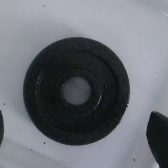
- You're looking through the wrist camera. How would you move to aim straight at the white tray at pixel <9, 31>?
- 61 mm to the left, 55 mm up
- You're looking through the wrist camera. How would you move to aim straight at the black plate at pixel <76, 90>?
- 1 mm to the left, 4 mm up
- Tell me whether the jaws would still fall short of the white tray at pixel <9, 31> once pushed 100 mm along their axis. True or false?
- false
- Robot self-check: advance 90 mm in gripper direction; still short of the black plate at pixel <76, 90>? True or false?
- false
